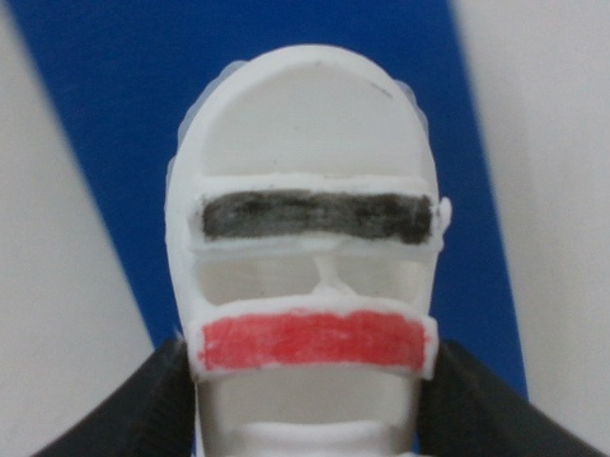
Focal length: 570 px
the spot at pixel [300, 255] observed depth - 3.8in
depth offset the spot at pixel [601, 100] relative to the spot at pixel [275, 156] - 2.9in
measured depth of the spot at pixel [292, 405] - 3.8in
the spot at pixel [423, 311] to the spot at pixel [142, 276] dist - 3.3in
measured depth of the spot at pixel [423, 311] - 6.4in
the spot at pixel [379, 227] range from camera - 3.9in
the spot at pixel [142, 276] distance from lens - 6.9in
